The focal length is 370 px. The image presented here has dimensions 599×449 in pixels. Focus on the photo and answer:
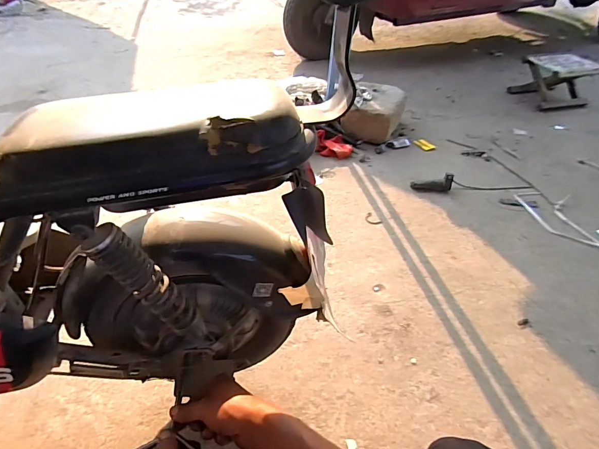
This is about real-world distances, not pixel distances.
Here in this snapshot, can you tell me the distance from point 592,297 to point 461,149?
0.655m

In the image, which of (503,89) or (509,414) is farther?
(503,89)

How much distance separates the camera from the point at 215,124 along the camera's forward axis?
36.3 centimetres

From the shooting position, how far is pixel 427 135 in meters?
1.468

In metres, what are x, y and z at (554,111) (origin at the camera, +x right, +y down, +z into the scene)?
(0.968, -0.429, 1.469)

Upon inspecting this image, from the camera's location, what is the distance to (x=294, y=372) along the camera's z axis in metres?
0.796

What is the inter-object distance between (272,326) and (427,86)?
152.1 cm

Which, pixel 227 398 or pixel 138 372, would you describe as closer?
pixel 227 398

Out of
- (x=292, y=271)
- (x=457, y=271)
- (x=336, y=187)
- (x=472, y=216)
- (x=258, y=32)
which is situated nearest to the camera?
(x=292, y=271)

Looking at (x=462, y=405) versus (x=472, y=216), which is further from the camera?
(x=472, y=216)

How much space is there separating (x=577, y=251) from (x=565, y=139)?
0.552m

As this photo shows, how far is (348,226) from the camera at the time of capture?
1152mm

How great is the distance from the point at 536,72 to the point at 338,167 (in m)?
0.906

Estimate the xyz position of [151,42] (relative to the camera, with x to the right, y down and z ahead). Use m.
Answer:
(-0.861, -1.058, 2.077)

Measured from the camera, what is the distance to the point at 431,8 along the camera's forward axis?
1.641 m

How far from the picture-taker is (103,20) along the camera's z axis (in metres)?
2.340

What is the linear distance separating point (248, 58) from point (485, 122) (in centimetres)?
126.1

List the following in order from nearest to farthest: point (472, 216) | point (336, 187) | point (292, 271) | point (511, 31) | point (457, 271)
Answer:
1. point (292, 271)
2. point (457, 271)
3. point (472, 216)
4. point (336, 187)
5. point (511, 31)

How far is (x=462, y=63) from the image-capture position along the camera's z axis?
1896 mm

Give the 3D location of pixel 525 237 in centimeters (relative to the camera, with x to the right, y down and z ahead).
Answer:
(62.0, 3.6, 106.0)

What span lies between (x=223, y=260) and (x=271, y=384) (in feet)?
1.265

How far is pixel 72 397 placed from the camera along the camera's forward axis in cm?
71.6

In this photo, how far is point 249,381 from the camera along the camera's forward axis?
0.762m
